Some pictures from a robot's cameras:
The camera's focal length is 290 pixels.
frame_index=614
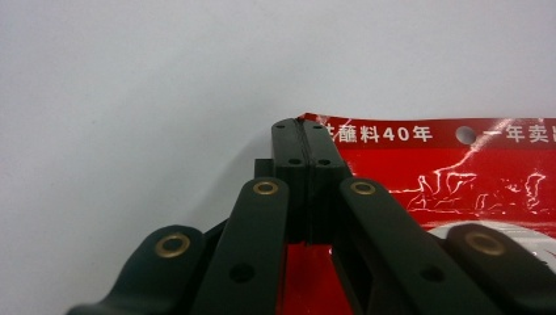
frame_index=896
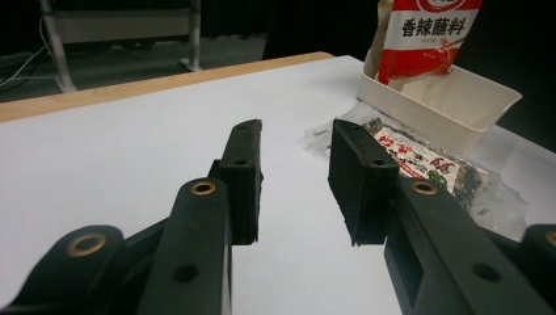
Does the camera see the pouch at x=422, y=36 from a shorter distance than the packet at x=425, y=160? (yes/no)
No
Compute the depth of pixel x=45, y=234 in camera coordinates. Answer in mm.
224 mm
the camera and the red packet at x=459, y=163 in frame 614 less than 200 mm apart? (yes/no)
Yes
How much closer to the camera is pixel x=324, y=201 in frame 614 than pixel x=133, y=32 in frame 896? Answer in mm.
1547 mm
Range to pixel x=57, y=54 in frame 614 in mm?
123 mm
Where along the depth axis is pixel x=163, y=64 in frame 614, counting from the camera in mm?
124 mm
